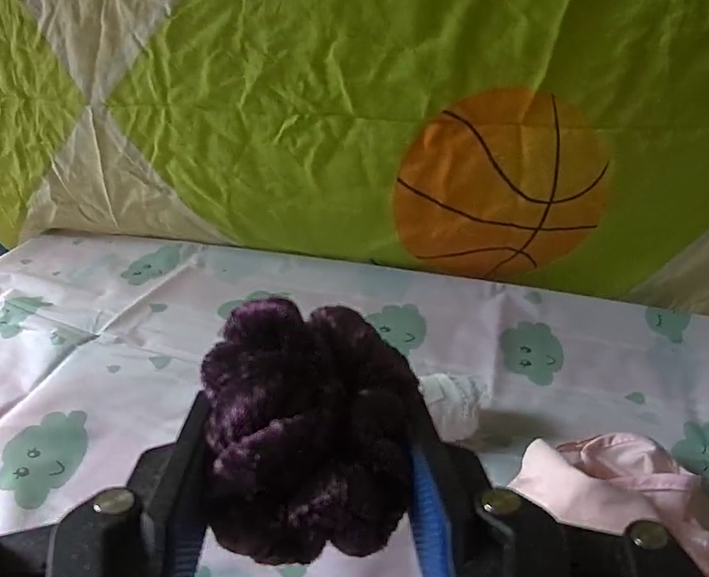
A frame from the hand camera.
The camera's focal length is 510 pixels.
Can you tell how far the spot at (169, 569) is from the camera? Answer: 0.067 m
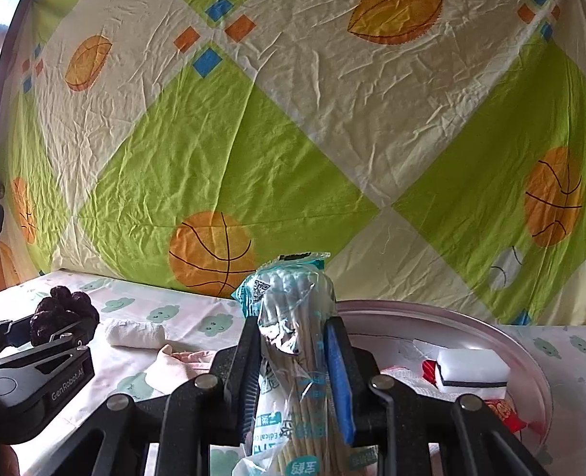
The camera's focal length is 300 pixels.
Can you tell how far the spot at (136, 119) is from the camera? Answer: 0.406 m
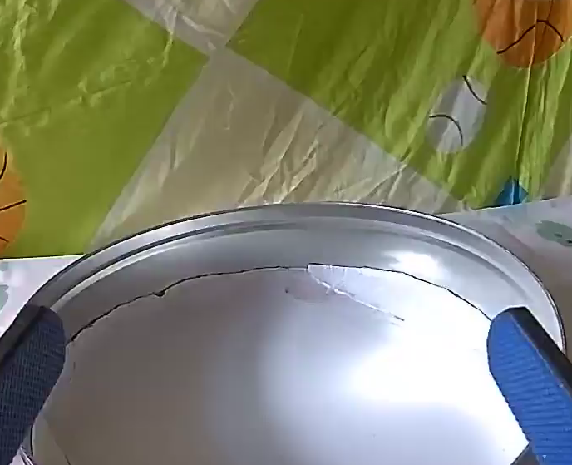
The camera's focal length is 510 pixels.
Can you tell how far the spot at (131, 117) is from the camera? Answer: 0.386 m
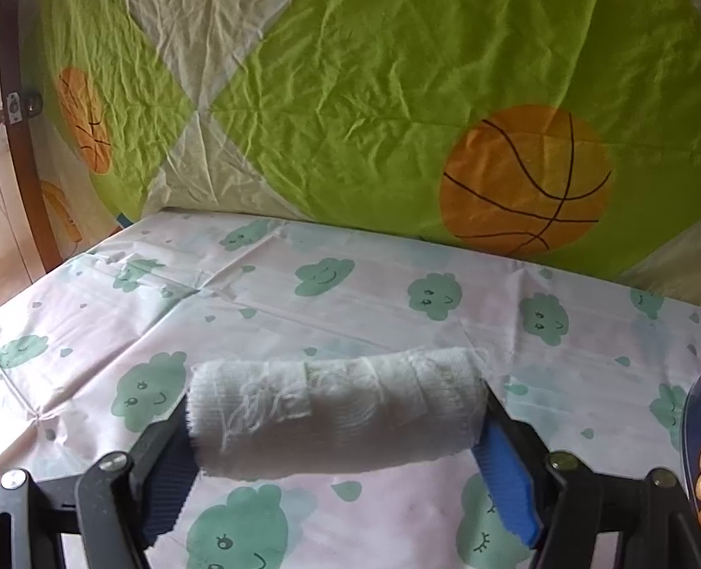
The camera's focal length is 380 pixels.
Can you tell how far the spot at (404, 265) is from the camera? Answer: 0.342 m
